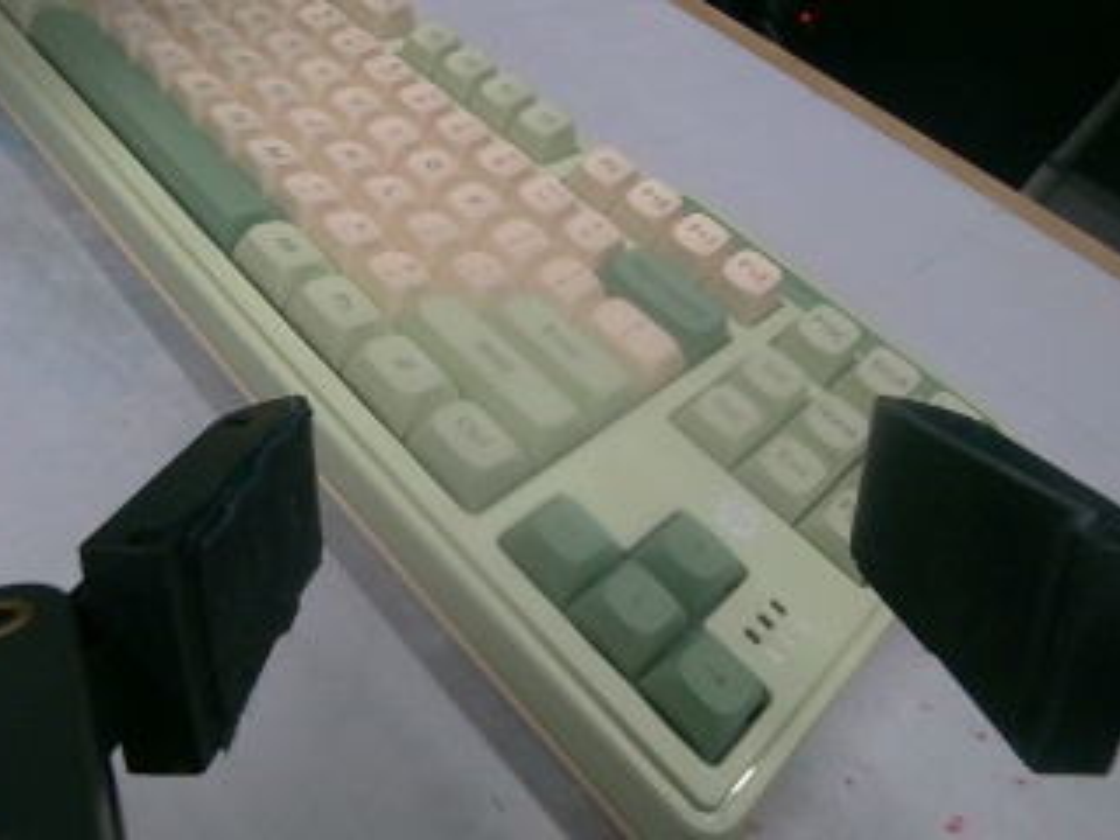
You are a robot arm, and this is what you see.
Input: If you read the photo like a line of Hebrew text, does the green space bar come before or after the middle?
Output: after
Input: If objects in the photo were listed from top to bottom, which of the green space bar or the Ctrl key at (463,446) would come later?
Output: the Ctrl key
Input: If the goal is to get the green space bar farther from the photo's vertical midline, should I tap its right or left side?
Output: right
